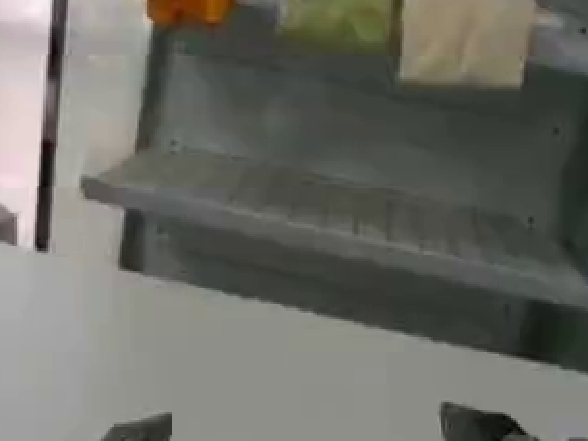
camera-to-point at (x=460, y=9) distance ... 1.060 m.
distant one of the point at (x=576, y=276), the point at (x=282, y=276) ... The point at (x=282, y=276).
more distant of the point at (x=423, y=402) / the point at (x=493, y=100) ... The point at (x=493, y=100).
